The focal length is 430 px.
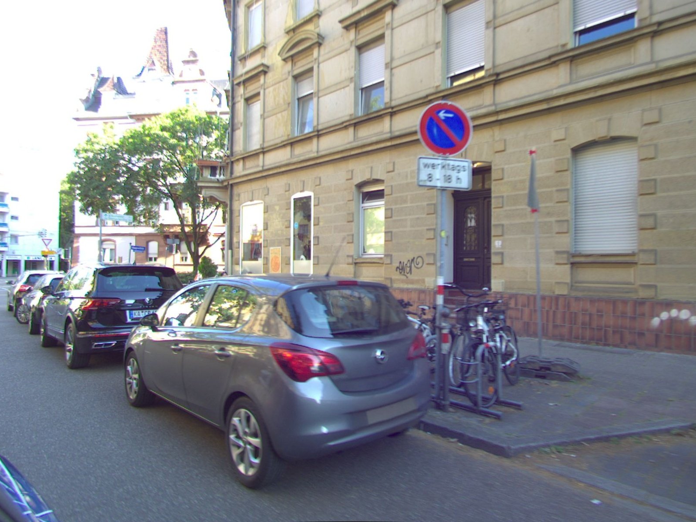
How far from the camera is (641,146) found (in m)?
7.48

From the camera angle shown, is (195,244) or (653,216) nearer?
(653,216)

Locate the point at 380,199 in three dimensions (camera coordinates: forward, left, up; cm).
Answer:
(1185, -90, 162)

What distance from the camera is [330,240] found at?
42.2 feet

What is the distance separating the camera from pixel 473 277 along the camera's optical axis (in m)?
10.7

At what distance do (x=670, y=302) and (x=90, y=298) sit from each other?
357 inches

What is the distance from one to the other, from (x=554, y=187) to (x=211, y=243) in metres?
39.8

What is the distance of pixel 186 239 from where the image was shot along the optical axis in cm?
3593

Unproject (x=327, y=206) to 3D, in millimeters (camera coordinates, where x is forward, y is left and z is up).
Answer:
(12956, 612, 1575)

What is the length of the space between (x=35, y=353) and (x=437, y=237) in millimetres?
8541

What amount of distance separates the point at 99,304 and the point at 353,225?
7089 millimetres

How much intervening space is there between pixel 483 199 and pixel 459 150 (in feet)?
20.8

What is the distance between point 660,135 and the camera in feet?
23.9

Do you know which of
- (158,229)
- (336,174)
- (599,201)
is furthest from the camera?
(158,229)

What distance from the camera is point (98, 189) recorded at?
29.7 meters

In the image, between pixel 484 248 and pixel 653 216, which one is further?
pixel 484 248

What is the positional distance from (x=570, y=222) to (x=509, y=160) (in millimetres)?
1803

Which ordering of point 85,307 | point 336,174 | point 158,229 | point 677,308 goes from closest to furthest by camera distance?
point 85,307
point 677,308
point 336,174
point 158,229

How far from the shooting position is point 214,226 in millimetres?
44025

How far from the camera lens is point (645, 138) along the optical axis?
24.4ft

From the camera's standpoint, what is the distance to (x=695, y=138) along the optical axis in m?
6.93

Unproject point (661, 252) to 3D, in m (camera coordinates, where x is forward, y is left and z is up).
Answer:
(7.22, -5.27, 0.15)
